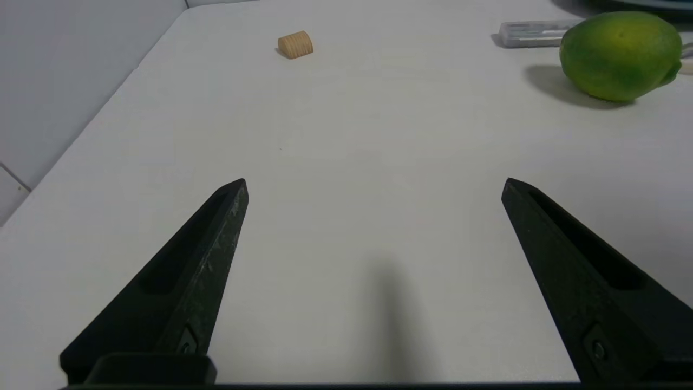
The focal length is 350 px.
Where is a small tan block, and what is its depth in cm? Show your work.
Location: (294, 44)
Edges: (280, 50), (310, 40)
Apparent size = √((310 − 280)² + (50 − 40)²) = 32 px
Physical size ≈ 3.6 cm
Depth = focal length × physical size / apparent size = 350 × 3.6 / 32 = 39.4 cm
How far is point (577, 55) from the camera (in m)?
0.283
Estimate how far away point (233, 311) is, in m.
0.195
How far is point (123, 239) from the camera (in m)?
0.236
